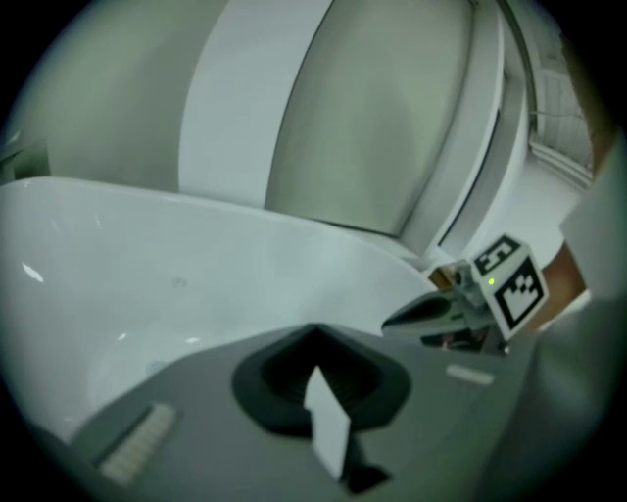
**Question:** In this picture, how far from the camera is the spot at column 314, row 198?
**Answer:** 54.8 cm.

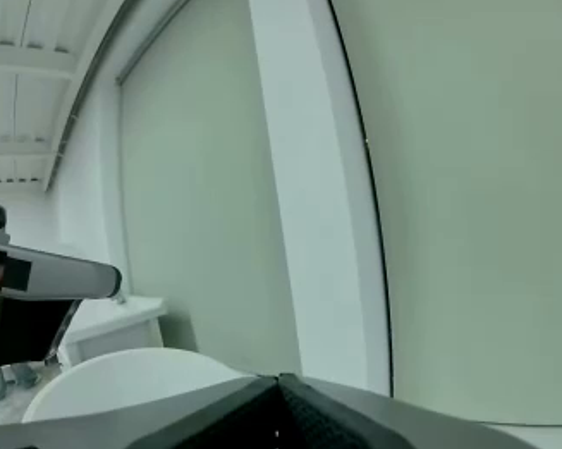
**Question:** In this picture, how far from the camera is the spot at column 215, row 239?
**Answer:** 110.3 cm.

